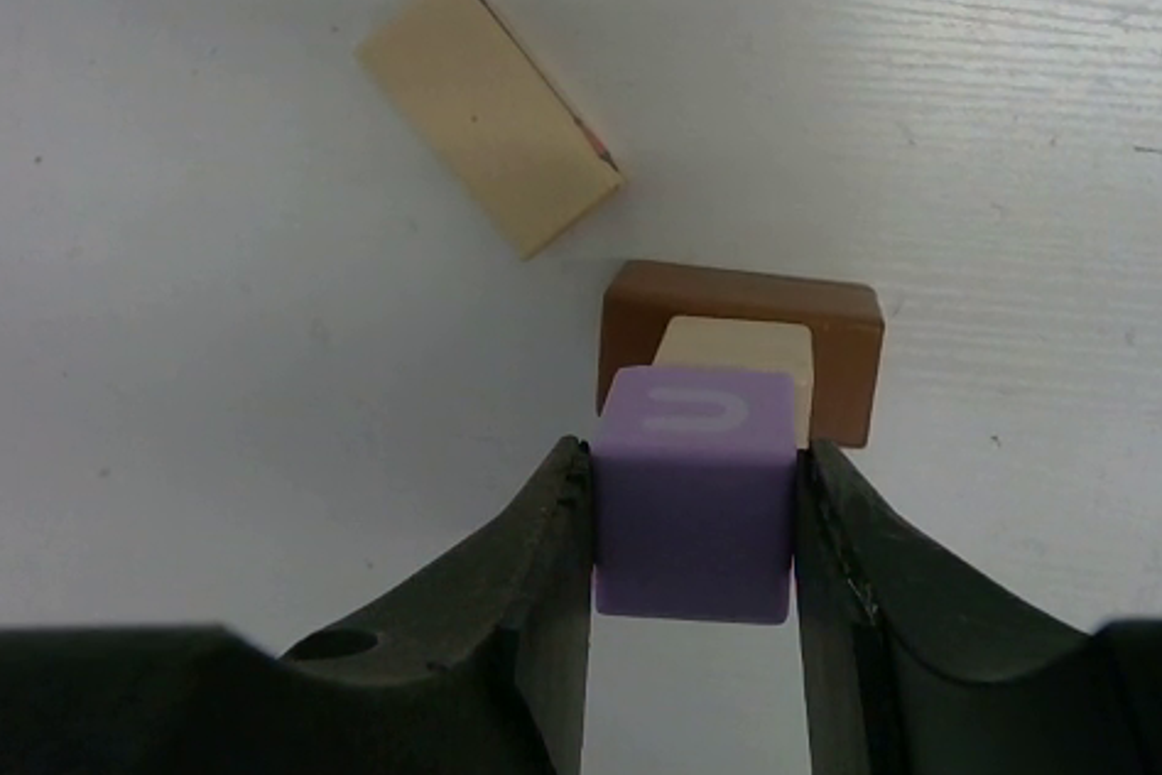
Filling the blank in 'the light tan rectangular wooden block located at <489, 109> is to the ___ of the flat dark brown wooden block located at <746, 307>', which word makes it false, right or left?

right

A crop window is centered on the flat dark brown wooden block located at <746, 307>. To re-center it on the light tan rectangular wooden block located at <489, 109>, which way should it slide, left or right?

left

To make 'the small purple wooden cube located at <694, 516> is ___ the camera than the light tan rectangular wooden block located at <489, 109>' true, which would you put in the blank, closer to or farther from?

closer to

